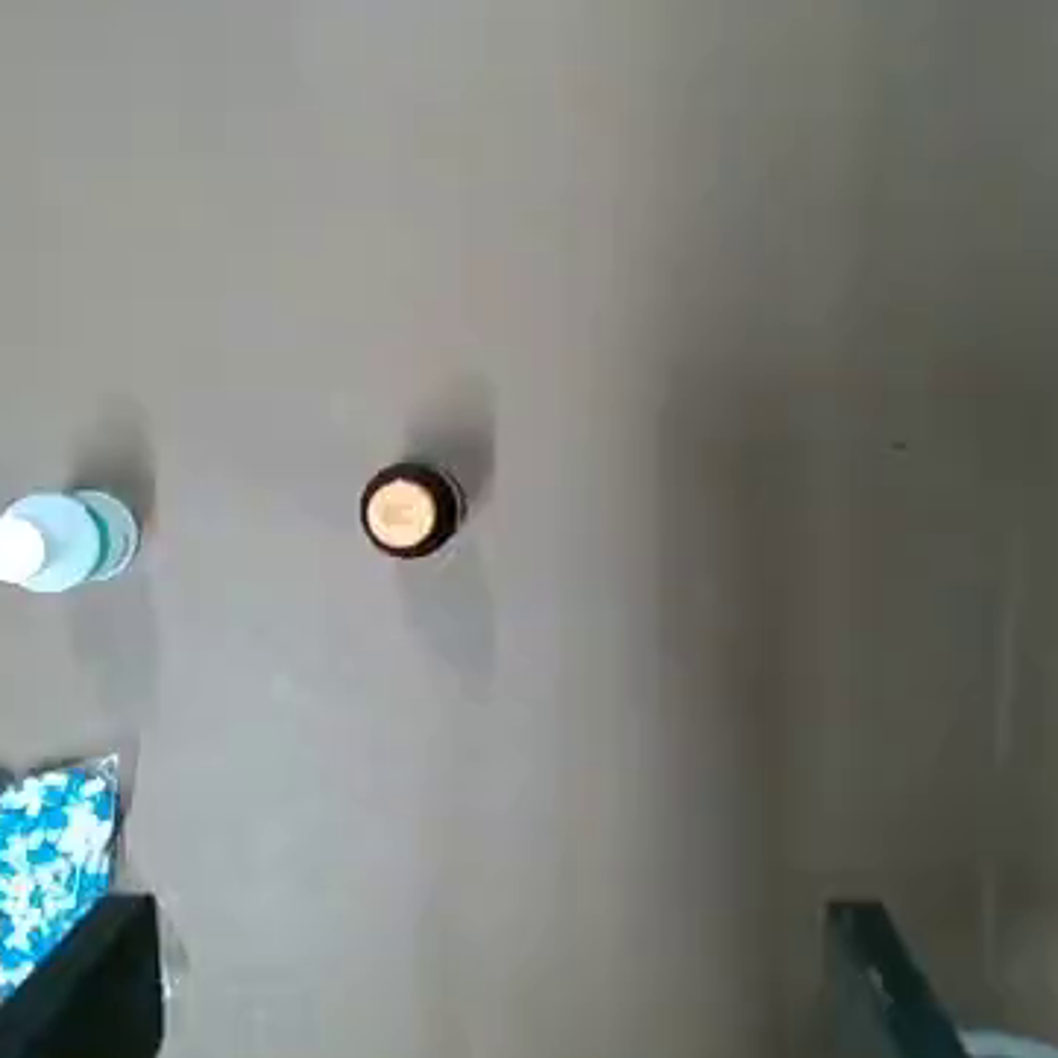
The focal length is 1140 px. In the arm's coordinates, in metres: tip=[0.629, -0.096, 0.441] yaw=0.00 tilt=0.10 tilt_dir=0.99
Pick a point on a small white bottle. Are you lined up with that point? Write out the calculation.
Small white bottle: pixel (48, 540)
Where the gripper would land: (512, 608)
Gap right in the image ≈ -0.203 m
Gap up in the image ≈ 0.040 m
Image right, in the arm's axes = (cos(yaw), sin(yaw)) = (cos(0.00), sin(0.00)) = (1.000, 0.000)
Image up, in the arm's axes = (-sin(yaw), cos(yaw)) = (0.000, 1.000)
Move = gap right * image right + gap up * image up = -0.203 * (1.000, 0.000) + 0.040 * (0.000, 1.000) = (-0.203, 0.040) m
New position = tip + move = (0.629, -0.096) + (-0.203, 0.040) = (0.426, -0.056) m
Length of the move = sqrt((-0.203)^2 + 0.040^2) = 0.207 m
Lined up (within 0.02 m)? 0.207 >= 0.02, so no
